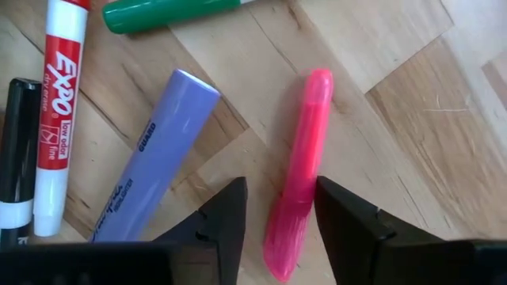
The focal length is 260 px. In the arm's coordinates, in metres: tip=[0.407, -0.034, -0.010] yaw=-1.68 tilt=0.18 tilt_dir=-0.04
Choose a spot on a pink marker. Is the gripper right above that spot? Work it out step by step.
Pink marker: pixel (305, 150)
Spot straight below the gripper: (283, 186)
Error right in the picture: about 0.008 m
Error up in the picture: about 0.017 m
Picture right, in the arm's axes = (cos(yaw), sin(yaw)) = (cos(-1.68), sin(-1.68)) = (-0.109, -0.994)
Picture up, in the arm's axes = (-sin(yaw), cos(yaw)) = (0.994, -0.109)
Move = error right * picture right + error up * picture up = 0.008 * (-0.109, -0.994) + 0.017 * (0.994, -0.109) = (0.016, -0.010) m
Target = tip + move = (0.407, -0.034) + (0.016, -0.010) = (0.423, -0.044) m
Length of the move = sqrt(0.016^2 + (-0.010)^2) = 0.019 m
Lined up (within 0.02 m)? 0.019 < 0.02, so yes
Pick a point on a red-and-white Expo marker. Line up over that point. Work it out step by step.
Red-and-white Expo marker: pixel (58, 103)
Spot straight below the gripper: (283, 186)
Error right in the picture: about -0.081 m
Error up in the picture: about 0.035 m
Picture right, in the arm's axes = (cos(yaw), sin(yaw)) = (cos(-1.68), sin(-1.68)) = (-0.109, -0.994)
Picture up, in the arm's axes = (-sin(yaw), cos(yaw)) = (0.994, -0.109)
Move = error right * picture right + error up * picture up = -0.081 * (-0.109, -0.994) + 0.035 * (0.994, -0.109) = (0.044, 0.077) m
Target = tip + move = (0.407, -0.034) + (0.044, 0.077) = (0.451, 0.043) m
Length of the move = sqrt(0.044^2 + 0.077^2) = 0.089 m
Lined up already (within 0.02 m)? 0.089 >= 0.02, so no
